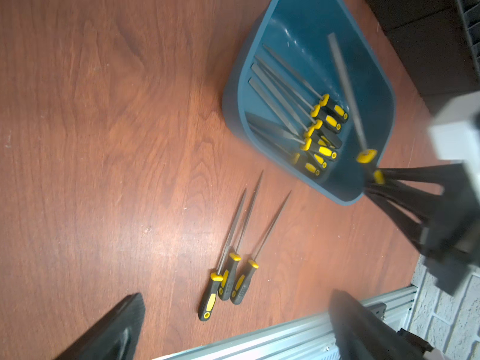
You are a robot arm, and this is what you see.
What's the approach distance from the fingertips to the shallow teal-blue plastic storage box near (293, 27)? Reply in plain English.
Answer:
To be level with the shallow teal-blue plastic storage box near (293, 27), the gripper must still advance 9.4 inches.
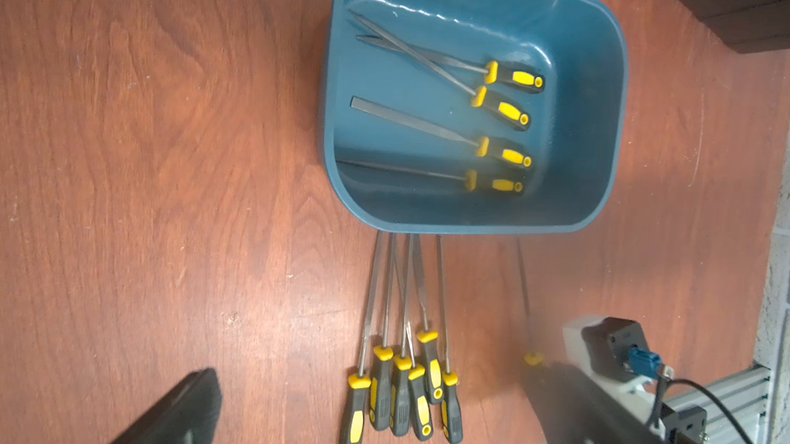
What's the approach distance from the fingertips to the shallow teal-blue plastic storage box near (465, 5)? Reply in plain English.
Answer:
To be level with the shallow teal-blue plastic storage box near (465, 5), the gripper must still advance 9.5 inches.
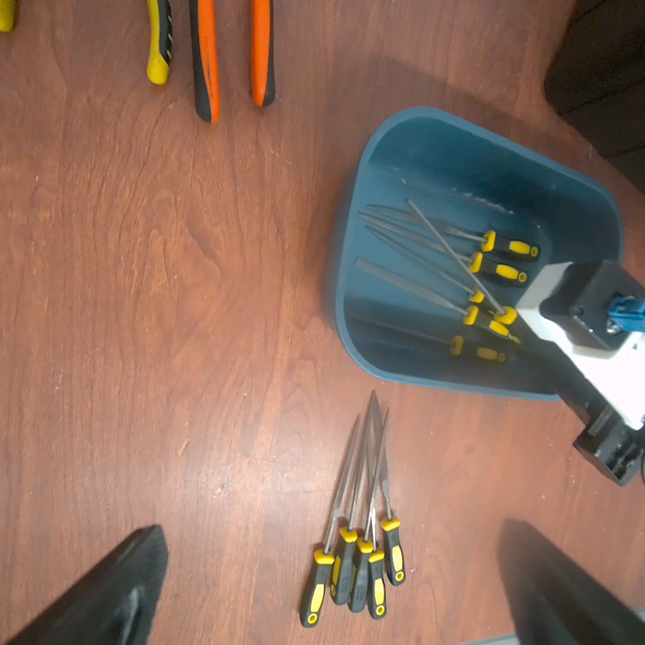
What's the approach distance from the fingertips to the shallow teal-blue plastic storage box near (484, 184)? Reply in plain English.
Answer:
To be level with the shallow teal-blue plastic storage box near (484, 184), the gripper must still advance 10.3 inches.
